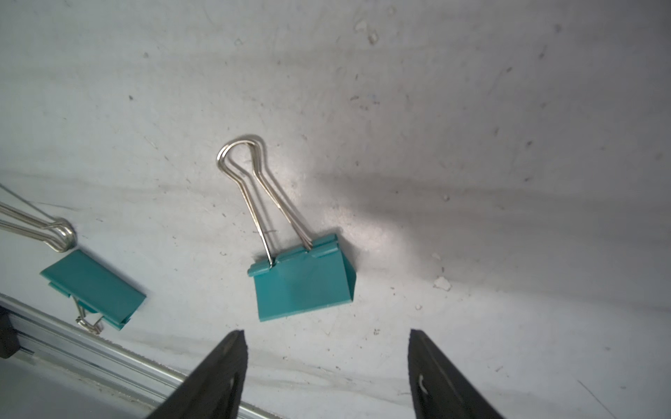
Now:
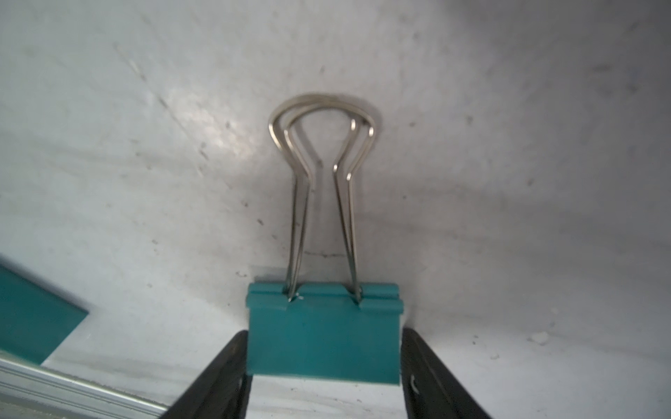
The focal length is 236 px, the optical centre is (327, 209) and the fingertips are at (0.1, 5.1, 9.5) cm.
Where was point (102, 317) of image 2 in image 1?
[154, 299]
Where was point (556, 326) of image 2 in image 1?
[446, 271]
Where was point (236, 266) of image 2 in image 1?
[219, 248]
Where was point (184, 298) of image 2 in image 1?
[196, 277]
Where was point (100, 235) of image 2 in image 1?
[147, 237]
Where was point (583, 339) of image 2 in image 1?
[476, 280]
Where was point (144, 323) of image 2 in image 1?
[177, 301]
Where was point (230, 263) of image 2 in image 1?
[215, 246]
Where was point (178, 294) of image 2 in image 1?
[192, 274]
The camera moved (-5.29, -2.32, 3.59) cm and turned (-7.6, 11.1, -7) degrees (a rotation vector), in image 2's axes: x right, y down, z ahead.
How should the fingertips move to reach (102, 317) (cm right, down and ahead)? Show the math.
Same point in image 1: (154, 299)
Lens distortion: small
Without the rotation = (154, 299) rotated by (7.6, -11.1, 7) degrees = (70, 250)
Parallax in y = 250 − 317 = -67 px
Pixels from centre = 250 − 209 = 41 px
Depth = (focal length × move down − pixels from centre × move ahead) / parallax = (236 × (-2.32) − 41 × 3.59) / (-67) = (-547.52 − 147.19) / (-67) = -694.71 / (-67) = 10.4 cm
Right of the camera ≈ -10.0 cm
Down from the camera ≈ 4.5 cm
From the fingertips = (right, down, depth) − fingertips = (-10.0, 4.5, 10.4) − (0.1, 5.1, 9.5) = (-10.1, -0.6, 0.9) cm
Between the fingers? no
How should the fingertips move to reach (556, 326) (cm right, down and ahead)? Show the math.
Same point in image 1: (446, 271)
Lens distortion: small
Without the rotation = (446, 271) rotated by (7.6, -11.1, 7) degrees = (385, 245)
Parallax in x = 385 − 556 = -171 px
Pixels from centre = 385 − 327 = 58 px
Depth = (focal length × move right − pixels from centre × move ahead) / parallax = (236 × (-5.29) − 58 × 3.59) / (-171) = (-1248.44 − 208.22) / (-171) = -1456.66 / (-171) = 8.5 cm
Right of the camera ≈ 8.3 cm
Down from the camera ≈ 4.0 cm
From the fingertips = (right, down, depth) − fingertips = (8.3, 4.0, 8.5) − (0.1, 5.1, 9.5) = (8.2, -1.1, -1.0) cm
Between the fingers? no
